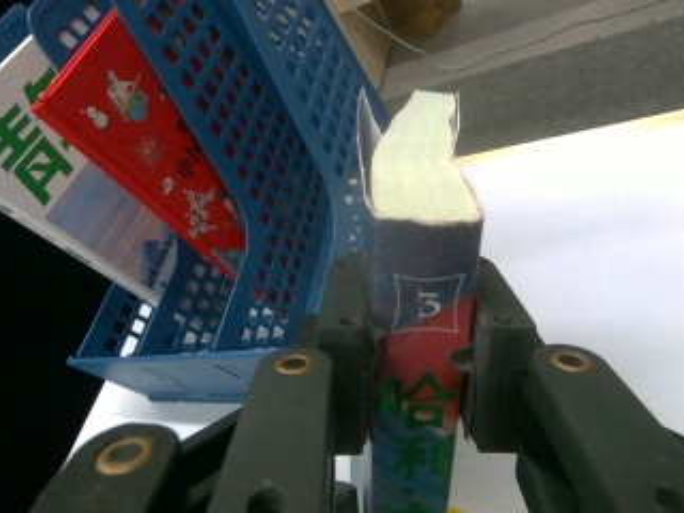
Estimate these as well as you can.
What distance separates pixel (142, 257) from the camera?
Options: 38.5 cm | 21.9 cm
38.5 cm
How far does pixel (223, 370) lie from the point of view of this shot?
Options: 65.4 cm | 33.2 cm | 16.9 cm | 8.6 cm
33.2 cm
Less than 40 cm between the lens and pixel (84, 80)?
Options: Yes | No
Yes
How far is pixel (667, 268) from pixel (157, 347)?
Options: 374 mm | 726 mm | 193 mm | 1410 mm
374 mm
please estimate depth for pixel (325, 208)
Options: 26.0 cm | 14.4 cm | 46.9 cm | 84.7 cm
46.9 cm
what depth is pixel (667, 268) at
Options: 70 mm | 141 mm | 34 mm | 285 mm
285 mm
